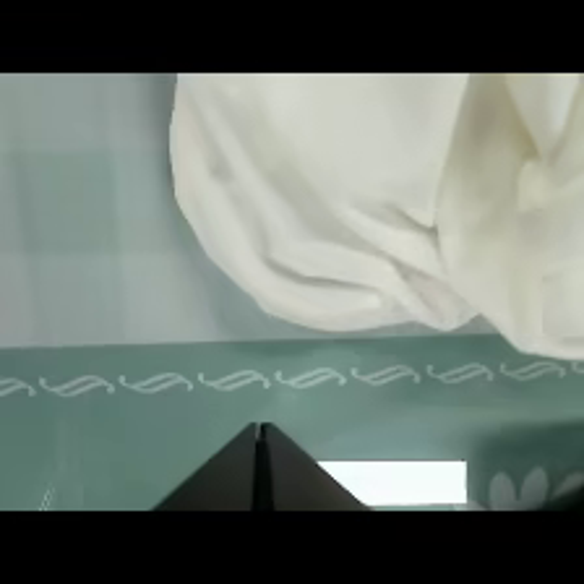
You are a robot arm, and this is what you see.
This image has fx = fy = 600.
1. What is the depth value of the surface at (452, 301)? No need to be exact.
About 0.27 metres.
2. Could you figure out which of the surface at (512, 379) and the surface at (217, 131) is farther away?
Looks like the surface at (512, 379).
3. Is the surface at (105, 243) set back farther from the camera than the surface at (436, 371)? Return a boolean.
False
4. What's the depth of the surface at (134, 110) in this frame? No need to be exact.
It's roughly 0.23 metres from the lens.
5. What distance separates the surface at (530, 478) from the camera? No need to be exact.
0.31 metres from the camera.
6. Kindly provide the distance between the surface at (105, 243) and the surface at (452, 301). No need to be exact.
I'd say 0.15 metres.
